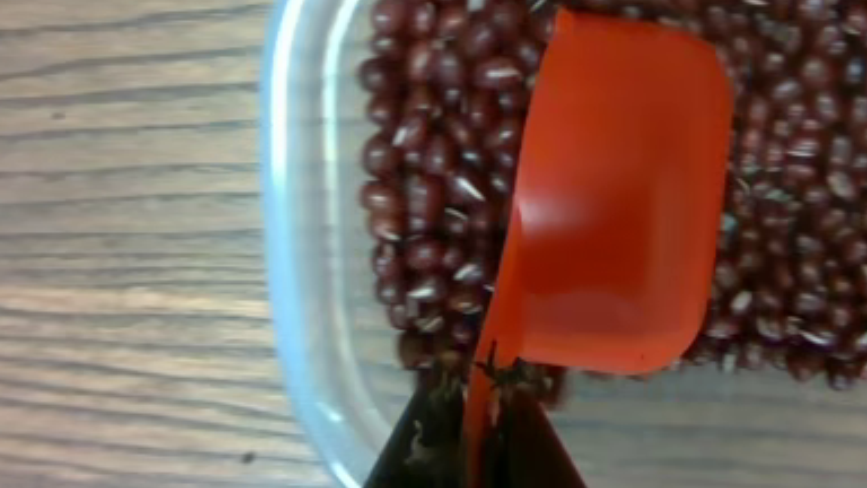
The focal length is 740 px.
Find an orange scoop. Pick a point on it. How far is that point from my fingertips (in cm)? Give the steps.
Where the fingertips would meet: pixel (491, 424), depth ≈ 9.5 cm
Orange scoop: pixel (606, 267), depth ≈ 11.1 cm
Ahead = object depth - fingertip depth = 11.1 - 9.5 = 1.6 cm
Right of the fingertips ≈ 1.7 cm
Down from the fingertips ≈ -1.8 cm
Straight-line distance = √(ahead² + right² + down²) = √(1.6² + 1.7² + (-1.8)²) = 2.9 cm
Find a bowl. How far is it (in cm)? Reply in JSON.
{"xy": [741, 464], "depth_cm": 18.5}
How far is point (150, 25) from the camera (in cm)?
17.9
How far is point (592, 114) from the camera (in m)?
0.110
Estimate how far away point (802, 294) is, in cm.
15.0
